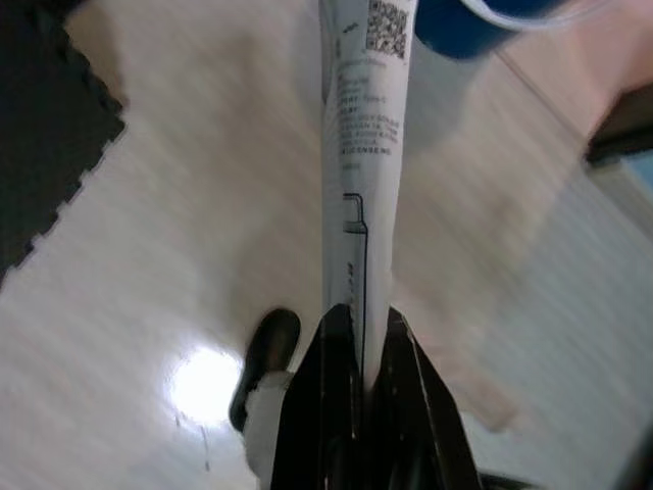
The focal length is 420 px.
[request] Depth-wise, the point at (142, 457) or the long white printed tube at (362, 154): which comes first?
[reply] The long white printed tube at (362, 154)
